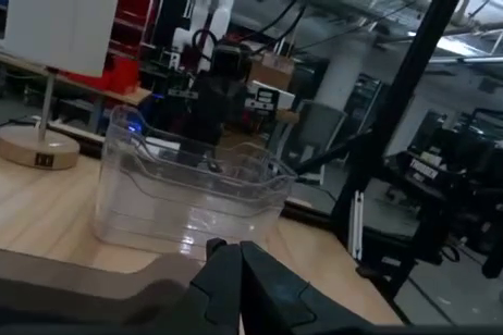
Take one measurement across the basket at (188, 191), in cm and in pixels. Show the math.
True span ~ 23.3 cm
Edge pixels: (101, 169), (274, 221)
Span in the image = sqrt((274 - 101)**2 + (221 - 169)**2) = 181 px
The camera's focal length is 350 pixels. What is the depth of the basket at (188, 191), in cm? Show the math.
Depth = focal length * true span / span in the image = 350 * 23.3 / 181 = 45.1 cm
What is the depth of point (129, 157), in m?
0.402
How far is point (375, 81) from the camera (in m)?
4.560
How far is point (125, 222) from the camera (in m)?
0.440
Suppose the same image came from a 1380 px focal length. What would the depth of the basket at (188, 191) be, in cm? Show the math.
Depth = focal length * true span / span in the image = 1380 * 23.3 / 181 = 177.6 cm
